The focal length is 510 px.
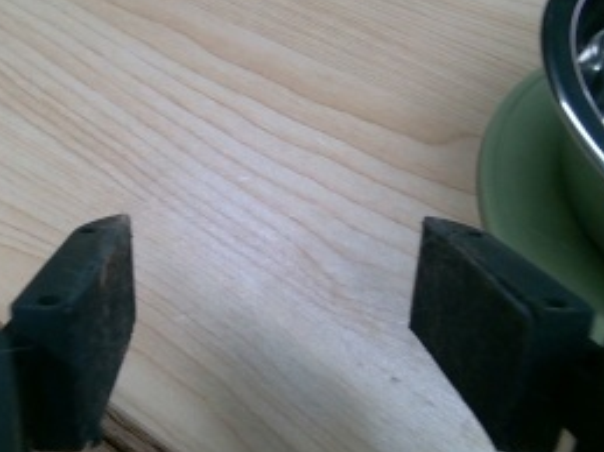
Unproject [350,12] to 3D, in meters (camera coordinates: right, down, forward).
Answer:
(0.019, -0.086, 0.211)

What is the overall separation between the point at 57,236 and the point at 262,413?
8.0 cm

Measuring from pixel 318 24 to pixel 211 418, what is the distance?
15.5 centimetres

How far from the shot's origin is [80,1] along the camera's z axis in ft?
0.67

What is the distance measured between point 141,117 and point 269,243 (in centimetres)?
6.7

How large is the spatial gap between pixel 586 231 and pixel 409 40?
0.318 ft

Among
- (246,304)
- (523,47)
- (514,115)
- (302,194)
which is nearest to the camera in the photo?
(246,304)

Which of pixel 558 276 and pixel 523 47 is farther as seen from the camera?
pixel 523 47

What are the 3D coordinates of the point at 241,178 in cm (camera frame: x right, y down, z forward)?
(-2.0, -1.5, 16.2)

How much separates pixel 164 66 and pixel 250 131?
46 millimetres

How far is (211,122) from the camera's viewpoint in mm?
174

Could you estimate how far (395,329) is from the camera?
0.461 ft

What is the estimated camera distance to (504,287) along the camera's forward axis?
7.7cm

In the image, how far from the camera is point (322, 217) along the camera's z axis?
0.516 ft

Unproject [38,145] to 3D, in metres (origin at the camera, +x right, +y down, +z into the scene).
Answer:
(-0.090, -0.028, 0.162)

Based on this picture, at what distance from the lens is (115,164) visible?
0.528ft

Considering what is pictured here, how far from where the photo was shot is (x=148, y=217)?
15.1 cm

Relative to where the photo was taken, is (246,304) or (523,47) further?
(523,47)

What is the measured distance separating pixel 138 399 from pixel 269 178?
0.08 meters

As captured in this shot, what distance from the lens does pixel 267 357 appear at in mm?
132

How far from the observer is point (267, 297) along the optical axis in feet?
0.47

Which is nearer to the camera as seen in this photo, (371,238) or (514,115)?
(371,238)

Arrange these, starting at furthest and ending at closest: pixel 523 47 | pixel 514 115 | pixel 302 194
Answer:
pixel 523 47, pixel 514 115, pixel 302 194
